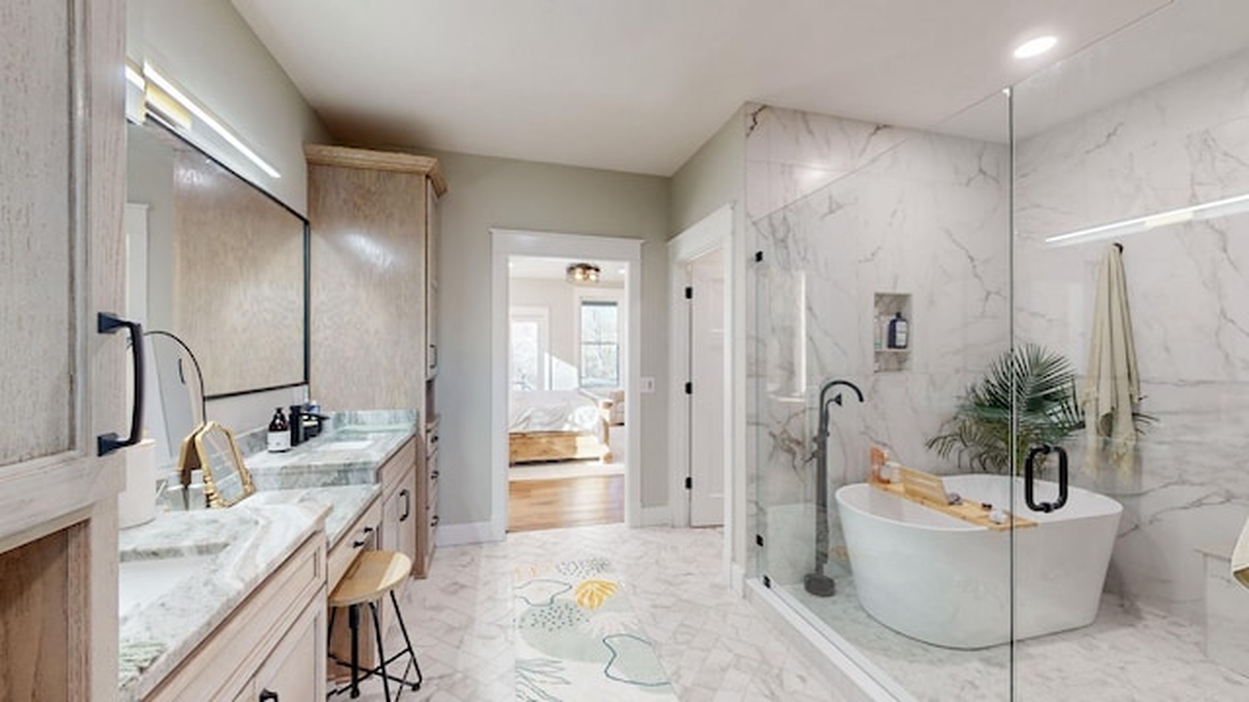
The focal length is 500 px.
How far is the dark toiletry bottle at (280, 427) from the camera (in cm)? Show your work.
Endpoints: (277, 408), (279, 452)
Real size ≈ 20.9 cm
Apparent size = √((279 - 277)² + (452 - 408)²) = 44 px
Depth = focal length · real size / apparent size = 500 · 20.9 / 44 = 237.5 cm
